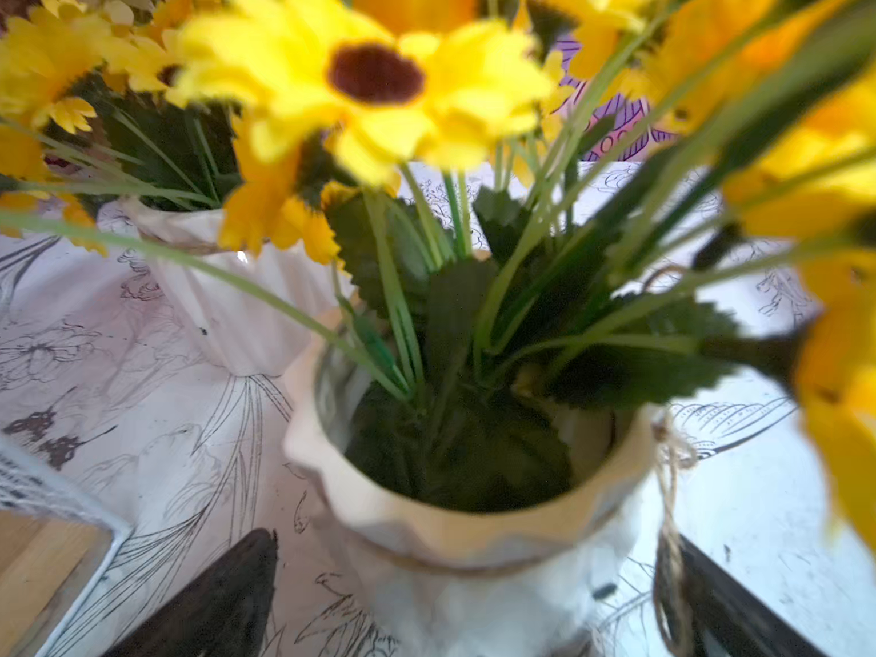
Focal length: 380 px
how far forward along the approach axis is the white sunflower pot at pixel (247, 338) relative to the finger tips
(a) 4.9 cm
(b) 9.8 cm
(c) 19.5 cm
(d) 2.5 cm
(b)
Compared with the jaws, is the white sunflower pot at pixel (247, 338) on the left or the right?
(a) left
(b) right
(a)
